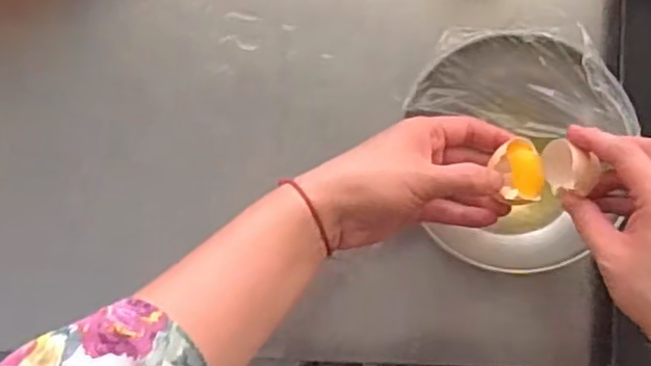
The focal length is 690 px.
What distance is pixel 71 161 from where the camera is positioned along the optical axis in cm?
65.8

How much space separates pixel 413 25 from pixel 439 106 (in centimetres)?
12.7

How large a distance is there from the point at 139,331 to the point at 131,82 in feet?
1.129

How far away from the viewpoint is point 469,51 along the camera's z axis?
1.783 ft

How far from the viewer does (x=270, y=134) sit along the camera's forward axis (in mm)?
640

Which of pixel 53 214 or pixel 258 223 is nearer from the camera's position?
pixel 258 223

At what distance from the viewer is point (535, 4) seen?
623 millimetres

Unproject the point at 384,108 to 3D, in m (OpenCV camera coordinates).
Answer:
(0.058, -0.069, 0.637)

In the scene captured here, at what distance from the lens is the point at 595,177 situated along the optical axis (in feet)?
1.367

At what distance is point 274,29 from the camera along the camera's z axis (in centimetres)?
64.7

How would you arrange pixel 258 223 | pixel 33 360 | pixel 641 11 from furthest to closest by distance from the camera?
pixel 641 11 > pixel 258 223 > pixel 33 360

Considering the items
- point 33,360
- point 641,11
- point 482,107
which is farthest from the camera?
point 641,11

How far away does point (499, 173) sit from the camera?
16.90 inches

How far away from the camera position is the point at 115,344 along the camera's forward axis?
36.5 cm

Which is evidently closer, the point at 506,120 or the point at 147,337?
the point at 147,337

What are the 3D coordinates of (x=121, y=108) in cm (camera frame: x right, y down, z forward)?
(-17.8, -6.7, 66.0)

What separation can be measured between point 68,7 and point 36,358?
0.413 meters

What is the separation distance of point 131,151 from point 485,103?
0.321 m

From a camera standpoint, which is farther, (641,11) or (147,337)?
(641,11)

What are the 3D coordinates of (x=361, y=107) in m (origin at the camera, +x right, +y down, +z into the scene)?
(0.037, -0.069, 0.637)

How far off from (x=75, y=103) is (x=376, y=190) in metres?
0.361

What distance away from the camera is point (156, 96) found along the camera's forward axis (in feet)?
2.150

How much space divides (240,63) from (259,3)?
0.058 meters
